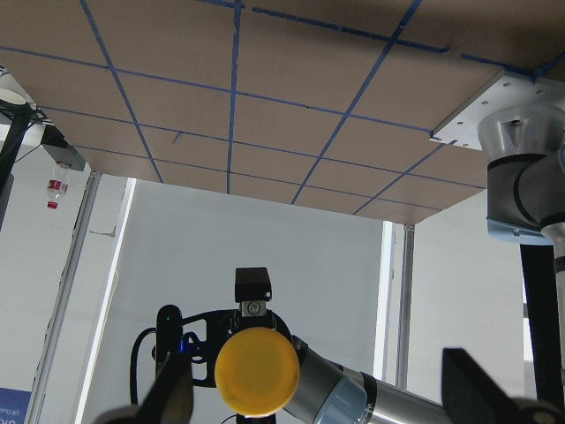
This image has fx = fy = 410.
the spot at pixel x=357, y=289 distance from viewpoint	242.6 centimetres
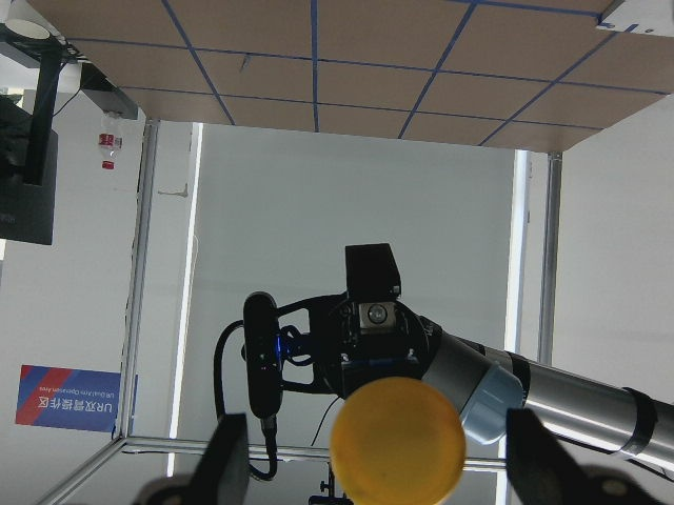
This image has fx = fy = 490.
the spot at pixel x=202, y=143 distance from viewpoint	231.3 centimetres
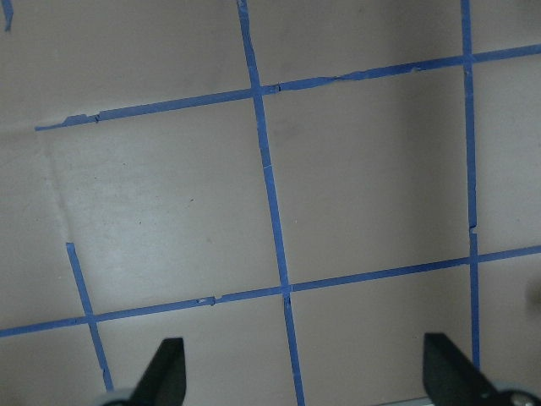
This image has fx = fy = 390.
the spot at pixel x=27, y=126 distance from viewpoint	43.0 centimetres
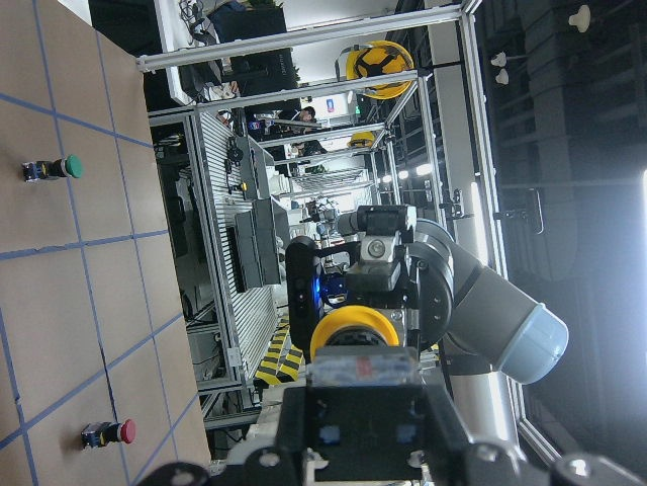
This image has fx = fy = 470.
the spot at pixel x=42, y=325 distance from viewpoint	72.7 centimetres
